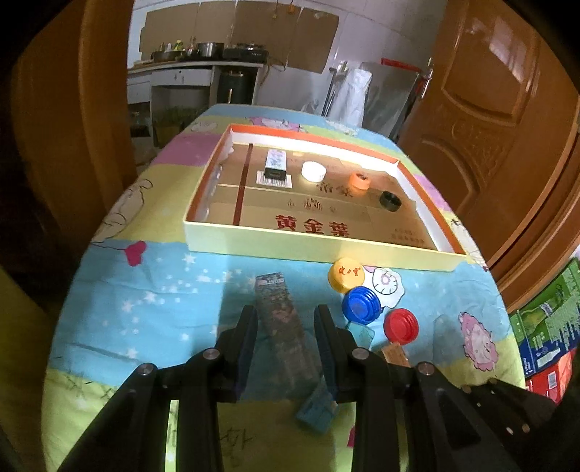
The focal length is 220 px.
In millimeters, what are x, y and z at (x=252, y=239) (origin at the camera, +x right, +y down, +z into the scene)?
(-26, -11, 163)

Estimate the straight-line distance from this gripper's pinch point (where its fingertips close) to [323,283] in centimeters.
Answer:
5.7

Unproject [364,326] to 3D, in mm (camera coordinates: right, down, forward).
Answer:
(56, 53, 149)

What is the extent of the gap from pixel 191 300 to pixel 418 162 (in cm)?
104.3

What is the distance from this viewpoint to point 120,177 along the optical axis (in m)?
0.187

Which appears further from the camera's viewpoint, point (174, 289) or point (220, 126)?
point (220, 126)

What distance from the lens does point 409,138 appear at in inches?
35.11

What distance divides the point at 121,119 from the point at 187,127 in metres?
0.215

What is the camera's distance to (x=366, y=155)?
0.337m

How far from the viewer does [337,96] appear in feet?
3.886

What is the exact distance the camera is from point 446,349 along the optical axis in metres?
0.155

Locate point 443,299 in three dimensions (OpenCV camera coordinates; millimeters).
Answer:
(167, 49, 193)

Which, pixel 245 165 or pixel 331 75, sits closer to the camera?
pixel 245 165

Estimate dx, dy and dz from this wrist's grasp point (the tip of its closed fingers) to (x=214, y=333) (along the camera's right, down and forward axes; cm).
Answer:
(-4.7, 1.7, 0.3)

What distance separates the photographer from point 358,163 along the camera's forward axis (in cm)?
34.7

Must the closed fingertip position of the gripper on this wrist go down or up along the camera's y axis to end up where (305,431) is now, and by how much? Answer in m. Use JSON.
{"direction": "down", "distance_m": 0.074}

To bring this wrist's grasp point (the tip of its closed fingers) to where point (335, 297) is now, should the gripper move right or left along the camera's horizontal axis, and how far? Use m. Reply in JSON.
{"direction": "right", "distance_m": 0.038}

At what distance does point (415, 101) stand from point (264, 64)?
1.008 meters

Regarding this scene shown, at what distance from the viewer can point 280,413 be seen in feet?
0.361

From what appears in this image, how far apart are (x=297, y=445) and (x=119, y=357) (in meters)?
0.126

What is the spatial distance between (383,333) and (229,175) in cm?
22.5

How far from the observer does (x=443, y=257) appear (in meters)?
0.196

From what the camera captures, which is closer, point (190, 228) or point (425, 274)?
point (190, 228)

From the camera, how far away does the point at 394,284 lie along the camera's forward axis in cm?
18.6

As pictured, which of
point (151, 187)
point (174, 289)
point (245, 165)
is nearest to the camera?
point (174, 289)

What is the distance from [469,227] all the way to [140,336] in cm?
80.2

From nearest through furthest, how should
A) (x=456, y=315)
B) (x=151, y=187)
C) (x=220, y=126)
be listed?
1. (x=456, y=315)
2. (x=151, y=187)
3. (x=220, y=126)
